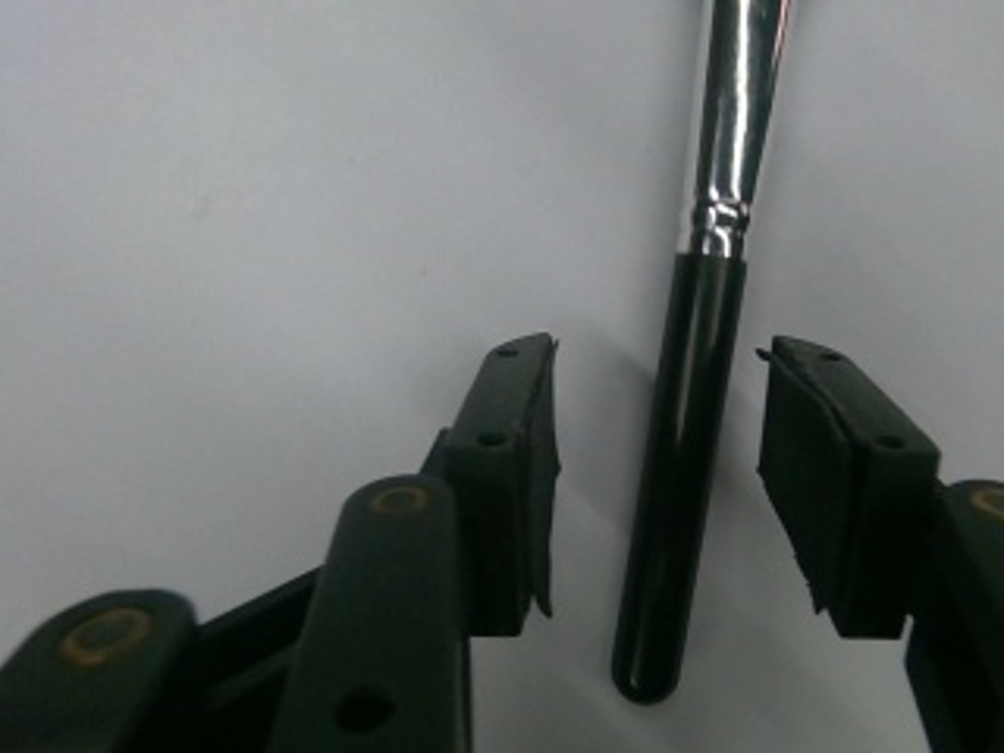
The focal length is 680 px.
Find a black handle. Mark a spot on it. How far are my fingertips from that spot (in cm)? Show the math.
Where the fingertips would meet: at (661, 416), depth ≈ 11.2 cm
Black handle: at (691, 456), depth ≈ 10.9 cm
Forward = object depth − fingertip depth = 10.9 − 11.2 = -0.3 cm
Right of the fingertips ≈ 0.5 cm
Down from the fingertips ≈ 0.6 cm
Total distance = √(forward² + right² + down²) = √((-0.3)² + 0.5² + 0.6²) = 0.8 cm
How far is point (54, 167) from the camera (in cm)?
11.7
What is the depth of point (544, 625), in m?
0.121
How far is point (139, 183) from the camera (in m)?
0.117
